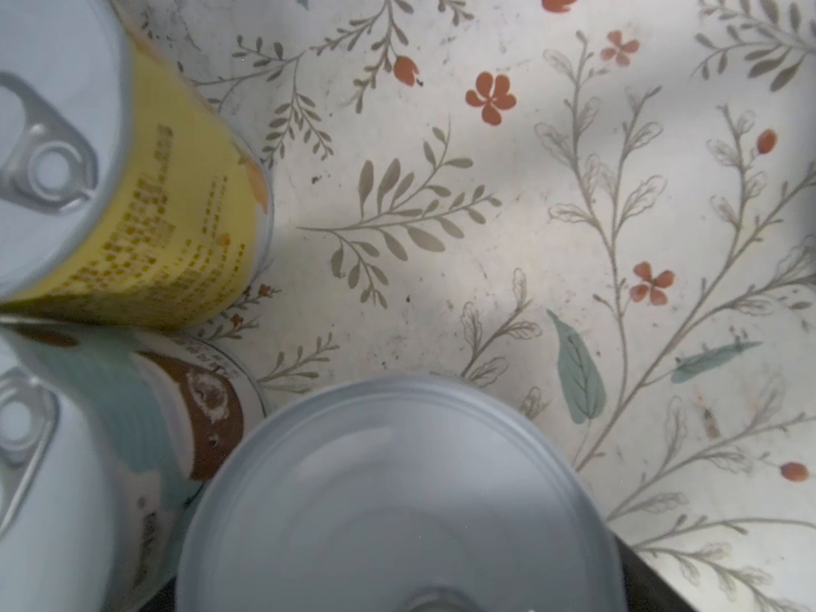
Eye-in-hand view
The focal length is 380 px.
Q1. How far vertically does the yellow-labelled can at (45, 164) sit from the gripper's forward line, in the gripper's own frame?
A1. 8 centimetres up

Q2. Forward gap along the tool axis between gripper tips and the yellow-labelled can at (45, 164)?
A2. Approx. 2 centimetres

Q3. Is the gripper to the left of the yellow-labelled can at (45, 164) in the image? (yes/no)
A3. No

